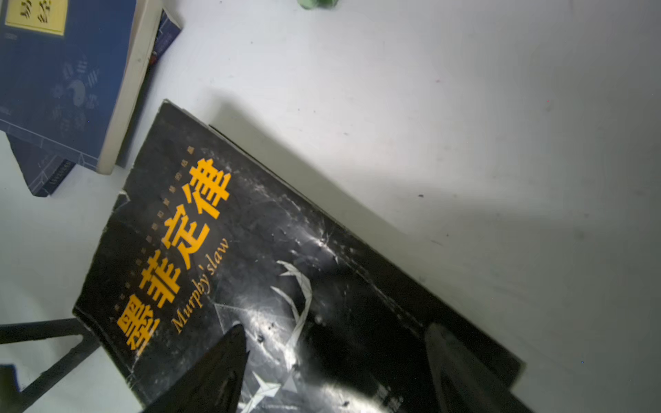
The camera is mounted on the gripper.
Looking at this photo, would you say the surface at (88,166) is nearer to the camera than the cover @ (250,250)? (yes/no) No.
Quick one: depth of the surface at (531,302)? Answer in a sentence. The distance from the camera to the surface at (531,302) comes out to 103mm.
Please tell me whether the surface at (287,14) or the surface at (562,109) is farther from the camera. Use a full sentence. Checking the surface at (287,14) against the surface at (562,109), the farther from the camera turns out to be the surface at (287,14).
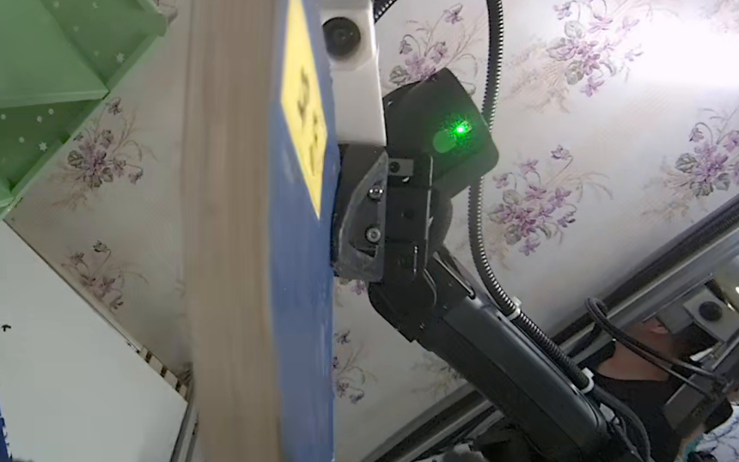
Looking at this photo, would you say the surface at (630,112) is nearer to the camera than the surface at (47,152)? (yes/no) No.
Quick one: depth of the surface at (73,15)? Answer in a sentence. The distance from the camera to the surface at (73,15) comes out to 494mm.
